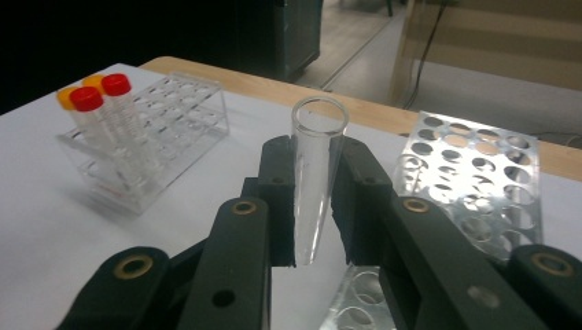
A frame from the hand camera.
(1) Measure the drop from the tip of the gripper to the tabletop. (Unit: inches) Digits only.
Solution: 6.1
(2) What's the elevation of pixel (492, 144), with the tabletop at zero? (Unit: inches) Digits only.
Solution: 2.9
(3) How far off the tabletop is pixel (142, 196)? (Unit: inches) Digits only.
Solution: 0.6
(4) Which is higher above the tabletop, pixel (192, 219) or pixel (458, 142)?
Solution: pixel (458, 142)
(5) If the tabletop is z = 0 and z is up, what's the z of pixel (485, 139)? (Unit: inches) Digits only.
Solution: 2.9
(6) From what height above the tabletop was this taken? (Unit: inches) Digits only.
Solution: 9.3
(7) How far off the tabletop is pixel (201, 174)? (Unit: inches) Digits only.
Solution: 0.0
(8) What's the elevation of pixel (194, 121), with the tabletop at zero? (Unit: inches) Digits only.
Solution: 1.3
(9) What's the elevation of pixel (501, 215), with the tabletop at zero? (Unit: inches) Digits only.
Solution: 2.9
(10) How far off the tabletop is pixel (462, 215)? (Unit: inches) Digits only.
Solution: 2.9
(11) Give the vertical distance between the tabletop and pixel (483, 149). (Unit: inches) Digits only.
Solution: 2.9
